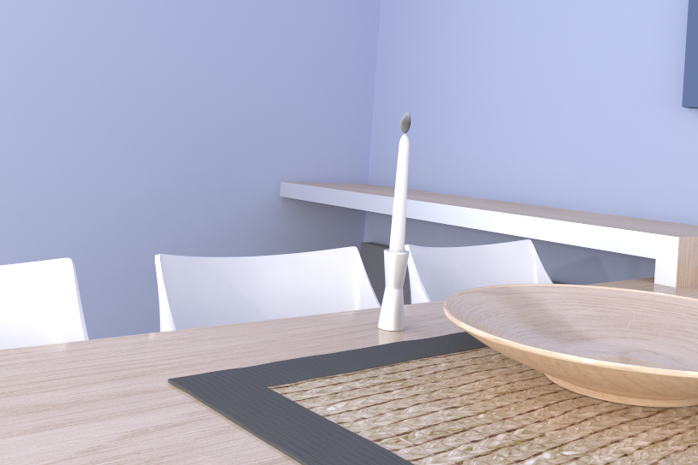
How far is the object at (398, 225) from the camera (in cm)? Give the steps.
Edge pixels: (403, 116), (391, 330)
Real size: about 34.3 cm
Apparent size = sqrt((403 - 391)^2 + (330 - 116)^2) = 214 px
Focal length: about 760 px
Depth = focal length * real size / apparent size = 760 * 34.3 / 214 = 121.8 cm
